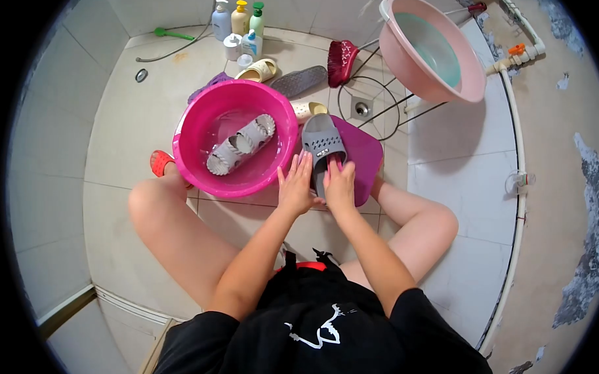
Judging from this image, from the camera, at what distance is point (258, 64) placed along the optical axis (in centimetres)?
72.6

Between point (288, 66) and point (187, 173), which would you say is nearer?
point (187, 173)

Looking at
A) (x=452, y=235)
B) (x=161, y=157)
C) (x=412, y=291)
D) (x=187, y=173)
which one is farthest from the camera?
(x=161, y=157)

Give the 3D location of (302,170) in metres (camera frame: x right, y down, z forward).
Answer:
(0.008, -0.041, 0.513)

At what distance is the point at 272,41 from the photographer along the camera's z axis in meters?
0.855

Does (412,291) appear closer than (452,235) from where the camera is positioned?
Yes

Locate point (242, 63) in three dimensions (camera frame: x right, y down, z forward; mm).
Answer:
(-252, -526, 724)

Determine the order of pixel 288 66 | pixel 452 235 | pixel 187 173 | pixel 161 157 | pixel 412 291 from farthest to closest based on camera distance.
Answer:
pixel 288 66, pixel 161 157, pixel 187 173, pixel 452 235, pixel 412 291

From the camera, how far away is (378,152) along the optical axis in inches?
23.50

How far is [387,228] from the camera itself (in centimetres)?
88.5

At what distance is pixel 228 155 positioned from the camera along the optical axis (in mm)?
657

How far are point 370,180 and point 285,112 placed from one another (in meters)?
0.348

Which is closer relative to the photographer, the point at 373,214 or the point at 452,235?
the point at 452,235

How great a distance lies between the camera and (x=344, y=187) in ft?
1.509

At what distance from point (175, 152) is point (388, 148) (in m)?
0.941

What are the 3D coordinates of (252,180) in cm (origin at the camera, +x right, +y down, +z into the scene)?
(-17.0, -2.3, 71.2)

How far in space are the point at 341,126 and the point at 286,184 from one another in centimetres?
24.7

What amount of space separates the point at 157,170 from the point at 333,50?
3.335ft

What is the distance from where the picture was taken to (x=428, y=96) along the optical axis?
0.426m

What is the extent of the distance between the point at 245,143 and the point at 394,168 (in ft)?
2.366

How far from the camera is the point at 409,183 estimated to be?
3.066 ft

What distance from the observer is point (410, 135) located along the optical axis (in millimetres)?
955

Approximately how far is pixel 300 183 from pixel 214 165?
383 millimetres
